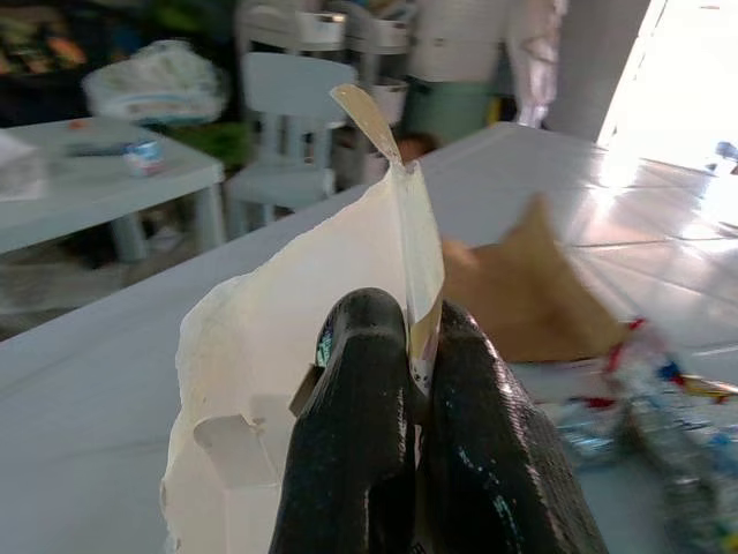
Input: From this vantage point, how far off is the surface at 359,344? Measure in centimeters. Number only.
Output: 6.8
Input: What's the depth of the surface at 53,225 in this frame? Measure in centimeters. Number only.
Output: 82.7
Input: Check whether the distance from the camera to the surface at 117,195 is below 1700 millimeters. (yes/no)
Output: Yes.
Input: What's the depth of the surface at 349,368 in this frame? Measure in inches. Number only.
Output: 2.5
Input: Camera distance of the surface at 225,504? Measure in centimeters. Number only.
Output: 11.2
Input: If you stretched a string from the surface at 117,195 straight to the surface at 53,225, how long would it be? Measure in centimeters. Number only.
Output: 12.4
